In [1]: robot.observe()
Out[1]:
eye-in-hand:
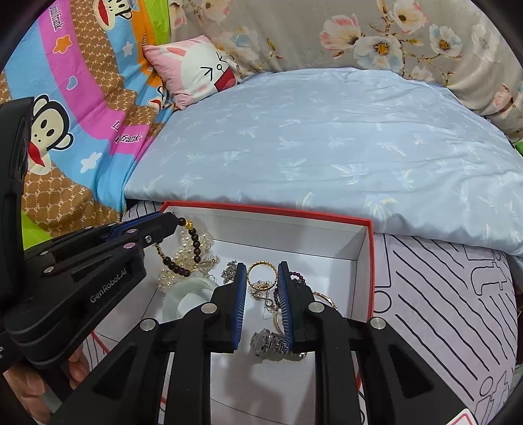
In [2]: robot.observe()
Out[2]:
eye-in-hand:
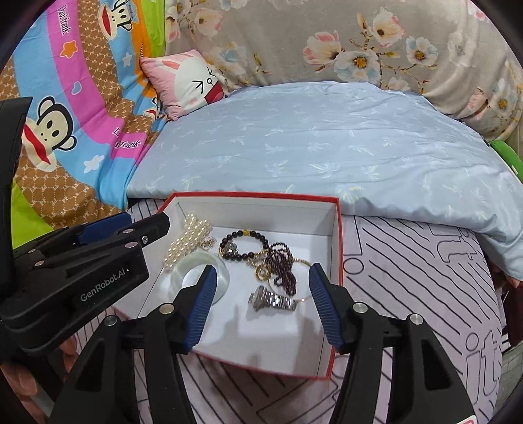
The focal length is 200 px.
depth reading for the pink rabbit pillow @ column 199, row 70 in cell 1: 616 millimeters
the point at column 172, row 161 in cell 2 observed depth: 416 millimeters
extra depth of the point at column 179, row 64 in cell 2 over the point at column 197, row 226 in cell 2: 351 millimeters
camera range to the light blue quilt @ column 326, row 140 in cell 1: 308 millimeters
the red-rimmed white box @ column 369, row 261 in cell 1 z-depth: 137 millimeters
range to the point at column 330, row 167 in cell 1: 258 millimeters
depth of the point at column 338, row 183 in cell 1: 234 millimeters
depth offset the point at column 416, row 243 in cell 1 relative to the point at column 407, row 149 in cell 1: -73 millimeters
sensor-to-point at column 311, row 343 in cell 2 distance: 168 millimeters
